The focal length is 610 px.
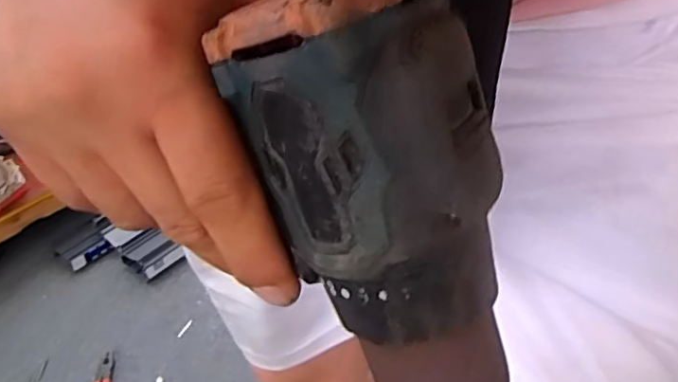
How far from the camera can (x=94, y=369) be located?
113.7 centimetres

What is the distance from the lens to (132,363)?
115.9 cm

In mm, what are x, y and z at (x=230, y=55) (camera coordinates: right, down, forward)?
(-28, -34, 148)

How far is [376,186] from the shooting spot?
14.6cm

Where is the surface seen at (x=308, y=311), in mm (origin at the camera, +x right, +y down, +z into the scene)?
(-27, 90, 479)

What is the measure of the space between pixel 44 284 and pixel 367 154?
4.601 ft

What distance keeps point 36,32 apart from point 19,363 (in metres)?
1.200

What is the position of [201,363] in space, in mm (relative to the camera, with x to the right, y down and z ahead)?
(-267, 322, 1164)

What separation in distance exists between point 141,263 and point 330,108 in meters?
1.284

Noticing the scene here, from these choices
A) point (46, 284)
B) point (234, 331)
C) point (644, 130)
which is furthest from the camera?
point (46, 284)

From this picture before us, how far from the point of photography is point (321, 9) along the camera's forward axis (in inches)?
5.07

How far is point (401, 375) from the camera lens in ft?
0.617

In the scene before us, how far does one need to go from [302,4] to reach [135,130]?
0.199ft

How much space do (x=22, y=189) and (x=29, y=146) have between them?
4.378ft

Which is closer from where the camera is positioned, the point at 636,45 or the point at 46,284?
the point at 636,45

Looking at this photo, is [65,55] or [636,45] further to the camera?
[636,45]

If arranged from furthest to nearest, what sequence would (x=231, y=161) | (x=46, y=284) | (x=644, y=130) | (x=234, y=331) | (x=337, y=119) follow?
(x=46, y=284) > (x=234, y=331) > (x=644, y=130) > (x=231, y=161) > (x=337, y=119)

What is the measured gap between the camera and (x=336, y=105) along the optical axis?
0.139 meters

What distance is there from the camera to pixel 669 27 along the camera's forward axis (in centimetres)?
28.7

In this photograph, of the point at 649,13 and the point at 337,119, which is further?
the point at 649,13

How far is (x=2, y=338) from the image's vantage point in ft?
3.944

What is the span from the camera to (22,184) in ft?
4.415

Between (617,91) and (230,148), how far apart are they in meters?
0.201
